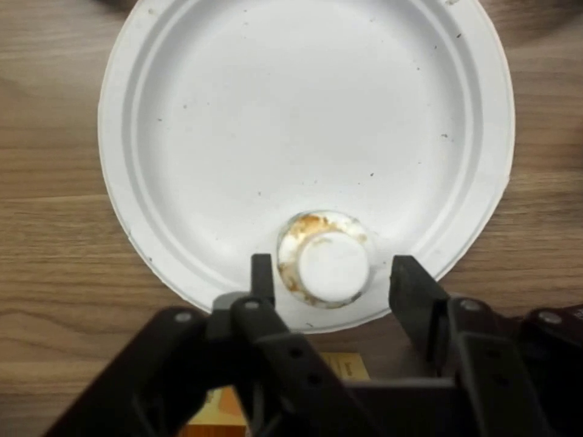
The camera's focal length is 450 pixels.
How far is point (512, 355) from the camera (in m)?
0.096
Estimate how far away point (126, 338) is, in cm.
28.2
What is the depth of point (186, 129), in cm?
26.0
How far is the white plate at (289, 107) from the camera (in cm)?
24.1
